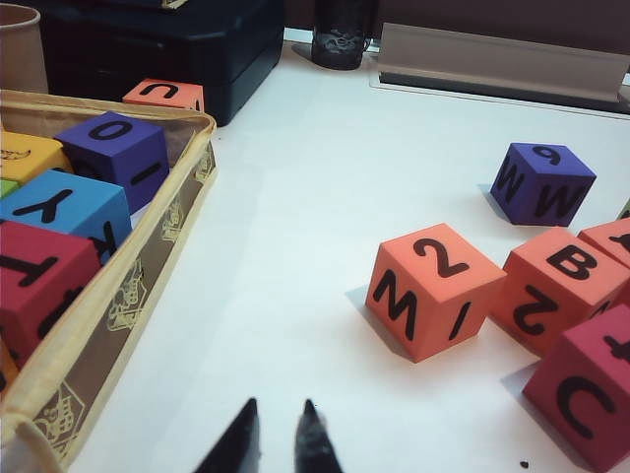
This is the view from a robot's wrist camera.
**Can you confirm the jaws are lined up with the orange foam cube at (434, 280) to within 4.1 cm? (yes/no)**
no

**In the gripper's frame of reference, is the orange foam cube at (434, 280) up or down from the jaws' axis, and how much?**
5.3 cm down

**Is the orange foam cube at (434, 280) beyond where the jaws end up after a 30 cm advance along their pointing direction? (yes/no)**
no

